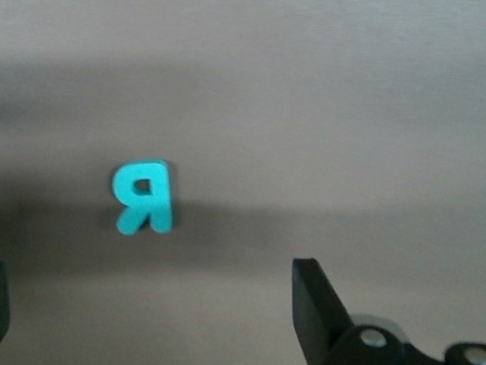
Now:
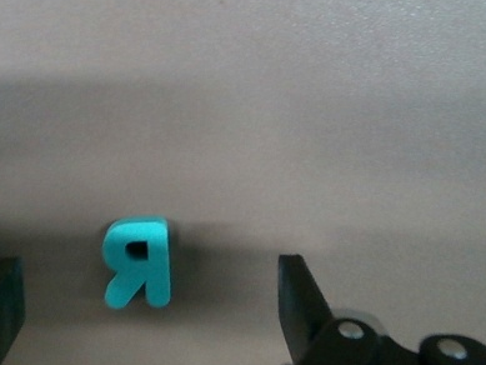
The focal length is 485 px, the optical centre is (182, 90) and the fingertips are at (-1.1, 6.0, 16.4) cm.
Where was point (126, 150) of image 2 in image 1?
[130, 105]
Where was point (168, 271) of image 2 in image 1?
[169, 204]
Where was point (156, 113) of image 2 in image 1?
[154, 72]
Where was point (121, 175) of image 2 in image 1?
[127, 126]
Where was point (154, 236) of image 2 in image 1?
[156, 175]
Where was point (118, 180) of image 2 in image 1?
[124, 130]
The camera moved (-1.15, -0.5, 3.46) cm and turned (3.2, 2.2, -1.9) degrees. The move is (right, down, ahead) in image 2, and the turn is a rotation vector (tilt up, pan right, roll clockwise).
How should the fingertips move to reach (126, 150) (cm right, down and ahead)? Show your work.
In image 1: (130, 105)
Lens distortion: small
With the camera's turn undone = (130, 105) rotated by (-3.2, -2.2, 1.9) degrees = (110, 130)
Shift in y = 130 − 150 = -20 px
Pixels from centre = 130 − 90 = 40 px
Depth = (focal length × move down − pixels from centre × move ahead) / shift = (485 × (-0.5) − 40 × 3.46) / (-20) = (-242.5 − 138.4) / (-20) = -380.9 / (-20) = 19.0 cm
Right of the camera = (x − centre x) × depth / focal length = (126 − 182) × 19.0 / 485 = -2.2 cm
Down from the camera = (y − centre y) × depth / focal length = (150 − 90) × 19.0 / 485 = 2.4 cm
From the fingertips = (right, down, depth) − fingertips = (-2.2, 2.4, 19.0) − (-1.1, 6.0, 16.4) = (-1.1, -3.6, 2.6) cm
Would closing now pinch that exact spot? no
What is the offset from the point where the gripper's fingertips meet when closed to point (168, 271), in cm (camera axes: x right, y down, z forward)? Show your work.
In image 1: (169, 204)
Lens distortion: small
With the camera's turn undone = (169, 204) rotated by (-3.2, -2.2, 1.9) degrees = (146, 232)
Shift in y = 232 − 271 = -39 px
Pixels from centre = 232 − 90 = 142 px
Depth = (focal length × move down − pixels from centre × move ahead) / shift = (485 × (-0.5) − 142 × 3.46) / (-39) = (-242.5 − 491.32) / (-39) = -733.82 / (-39) = 18.8 cm
Right of the camera = (x − centre x) × depth / focal length = (168 − 182) × 18.8 / 485 = -0.5 cm
Down from the camera = (y − centre y) × depth / focal length = (271 − 90) × 18.8 / 485 = 7.0 cm
From the fingertips = (right, down, depth) − fingertips = (-0.5, 7.0, 18.8) − (-1.1, 6.0, 16.4) = (0.6, 1.0, 2.4) cm
Would closing now pinch that exact spot? no
